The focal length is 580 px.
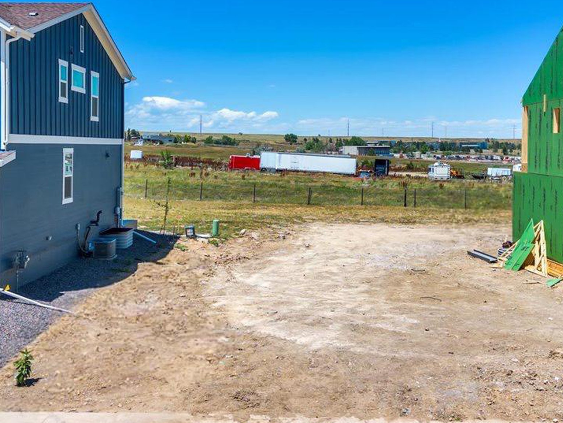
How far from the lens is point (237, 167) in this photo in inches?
2459

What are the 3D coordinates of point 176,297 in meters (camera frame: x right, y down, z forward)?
(-2.56, 2.10, 14.33)

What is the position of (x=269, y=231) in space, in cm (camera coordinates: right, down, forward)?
(-53, 88, 2544)

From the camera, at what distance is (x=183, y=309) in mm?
13318

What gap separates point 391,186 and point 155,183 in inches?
790

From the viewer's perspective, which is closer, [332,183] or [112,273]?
[112,273]

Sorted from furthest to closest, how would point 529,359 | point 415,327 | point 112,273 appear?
point 112,273 > point 415,327 > point 529,359

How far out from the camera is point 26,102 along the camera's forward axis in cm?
1348

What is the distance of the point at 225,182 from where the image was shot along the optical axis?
47154 millimetres

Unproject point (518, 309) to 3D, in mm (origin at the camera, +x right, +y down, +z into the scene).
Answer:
(5739, 2358, 13971)

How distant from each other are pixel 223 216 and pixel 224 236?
6.49 m

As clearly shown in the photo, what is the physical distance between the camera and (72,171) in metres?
16.7

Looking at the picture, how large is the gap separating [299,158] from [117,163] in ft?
139

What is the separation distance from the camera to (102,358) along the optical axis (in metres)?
10.2

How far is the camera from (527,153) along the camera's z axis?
66.9 feet

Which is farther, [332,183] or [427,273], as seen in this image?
[332,183]

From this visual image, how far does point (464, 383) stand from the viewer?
9168 millimetres

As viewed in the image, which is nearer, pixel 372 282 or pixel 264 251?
pixel 372 282

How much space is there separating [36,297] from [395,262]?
37.1 ft

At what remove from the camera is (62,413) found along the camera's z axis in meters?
7.99

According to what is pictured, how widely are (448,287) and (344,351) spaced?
21.3 ft

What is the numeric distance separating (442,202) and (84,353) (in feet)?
106

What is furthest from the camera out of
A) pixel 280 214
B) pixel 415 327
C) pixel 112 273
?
pixel 280 214
